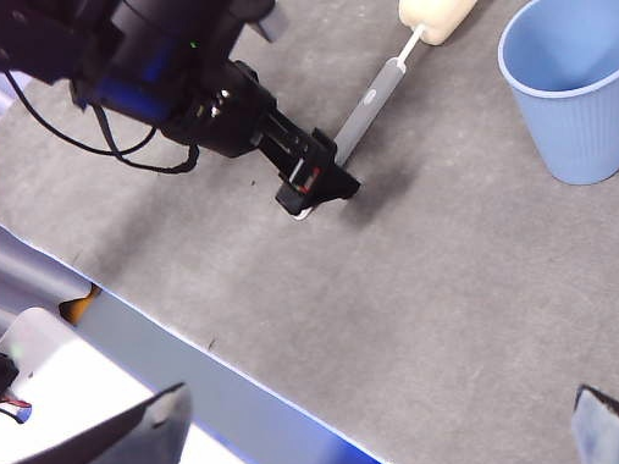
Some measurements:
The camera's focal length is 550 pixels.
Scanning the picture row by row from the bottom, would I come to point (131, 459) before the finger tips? Yes.
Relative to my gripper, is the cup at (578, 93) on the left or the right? The cup at (578, 93)? right.
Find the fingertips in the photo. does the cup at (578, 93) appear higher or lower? The cup at (578, 93) is higher in the photo.
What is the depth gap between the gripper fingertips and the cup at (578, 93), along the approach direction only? Estimated 19.0 cm.
